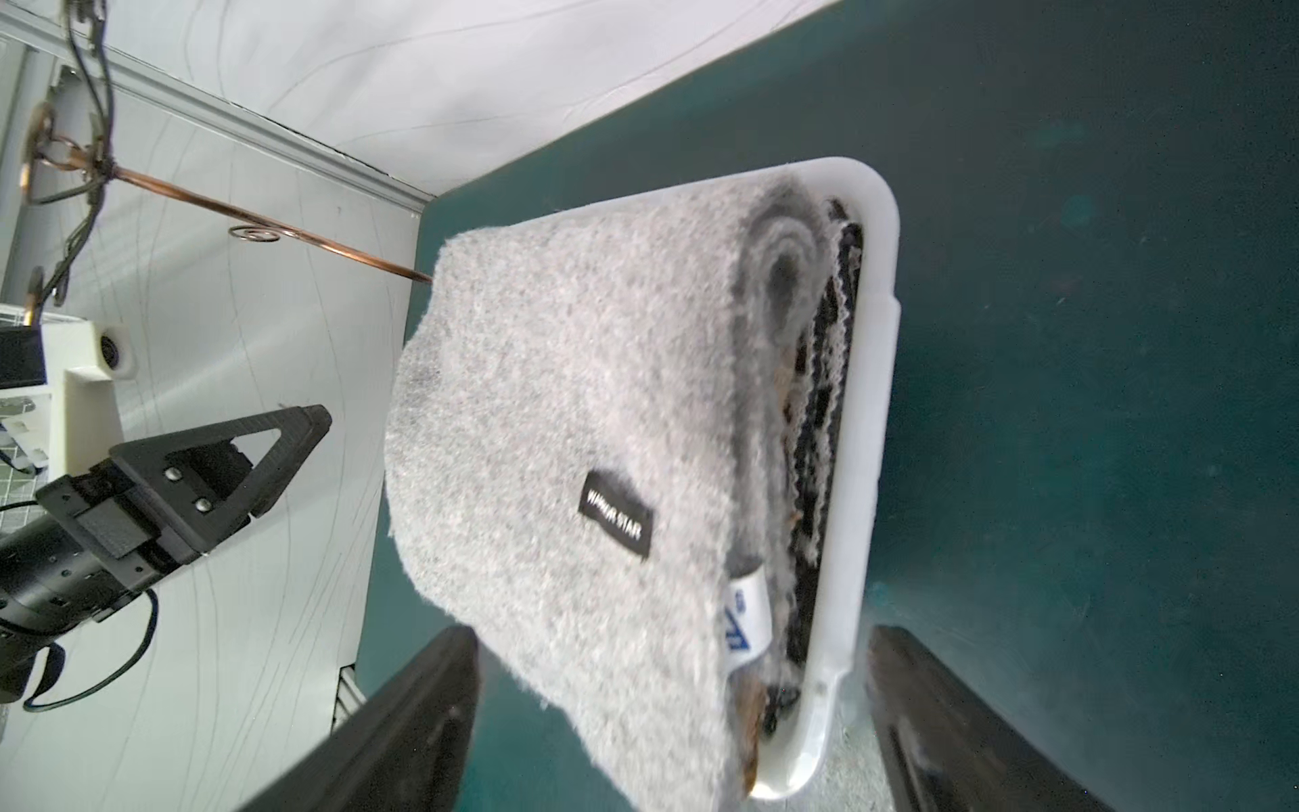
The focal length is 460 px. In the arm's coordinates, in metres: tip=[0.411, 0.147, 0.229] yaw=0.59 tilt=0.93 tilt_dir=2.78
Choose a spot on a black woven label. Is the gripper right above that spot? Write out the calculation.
Black woven label: pixel (620, 514)
Where the gripper would land: (836, 600)
Offset right in the picture: about -0.057 m
Offset up in the picture: about 0.031 m
Picture right, in the arm's axes = (cos(yaw), sin(yaw)) = (cos(0.59), sin(0.59)) = (0.831, 0.556)
Picture up, in the arm's axes = (-sin(yaw), cos(yaw)) = (-0.556, 0.831)
Move = offset right * picture right + offset up * picture up = -0.057 * (0.831, 0.556) + 0.031 * (-0.556, 0.831) = (-0.065, -0.006) m
Target = tip + move = (0.411, 0.147) + (-0.065, -0.006) = (0.346, 0.141) m
Length of the move = sqrt((-0.065)^2 + (-0.006)^2) = 0.065 m
Lined up (within 0.02 m)? 0.065 >= 0.02, so no
